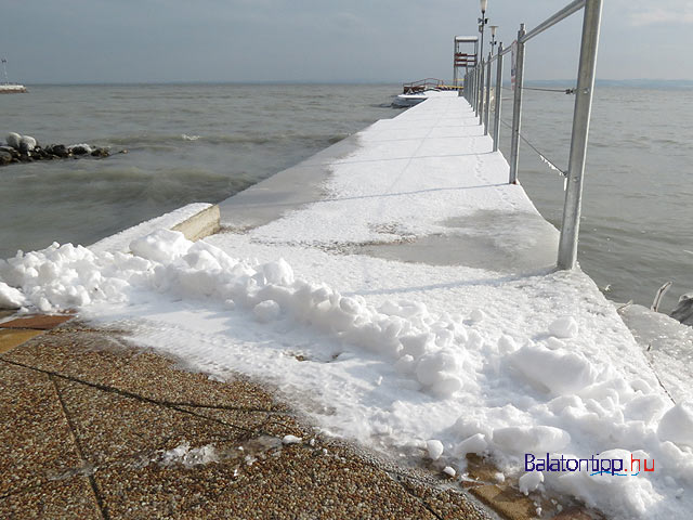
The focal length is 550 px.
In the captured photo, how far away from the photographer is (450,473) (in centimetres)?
147

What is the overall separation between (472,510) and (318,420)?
0.54 m

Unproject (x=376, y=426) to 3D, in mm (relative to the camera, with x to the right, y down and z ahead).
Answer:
(91, 508, 1666)

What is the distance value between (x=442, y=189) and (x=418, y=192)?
0.28 metres

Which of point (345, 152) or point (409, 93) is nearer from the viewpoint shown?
point (345, 152)

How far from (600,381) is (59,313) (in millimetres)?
2262

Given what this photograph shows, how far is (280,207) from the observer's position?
4.70m

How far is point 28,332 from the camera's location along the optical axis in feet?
7.56

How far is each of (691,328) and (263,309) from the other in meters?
2.08

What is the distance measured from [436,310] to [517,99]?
2.89 metres

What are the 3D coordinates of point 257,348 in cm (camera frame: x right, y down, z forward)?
(-35, 35, 215)

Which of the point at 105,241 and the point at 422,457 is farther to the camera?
the point at 105,241

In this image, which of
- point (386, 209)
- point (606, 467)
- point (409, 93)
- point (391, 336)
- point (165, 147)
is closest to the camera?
point (606, 467)

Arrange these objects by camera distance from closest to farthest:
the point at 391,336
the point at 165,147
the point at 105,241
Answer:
the point at 391,336 → the point at 105,241 → the point at 165,147

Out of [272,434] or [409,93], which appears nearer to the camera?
[272,434]

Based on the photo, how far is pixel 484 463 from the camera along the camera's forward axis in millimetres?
1514

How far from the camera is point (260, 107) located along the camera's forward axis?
108ft

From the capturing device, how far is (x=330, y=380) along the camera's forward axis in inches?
75.1

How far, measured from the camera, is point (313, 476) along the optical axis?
1.47 meters

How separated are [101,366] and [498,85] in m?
6.38

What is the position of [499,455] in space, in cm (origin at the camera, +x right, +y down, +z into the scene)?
(43, 55, 153)

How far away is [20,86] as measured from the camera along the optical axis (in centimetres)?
7244

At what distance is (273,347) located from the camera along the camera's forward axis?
7.10ft
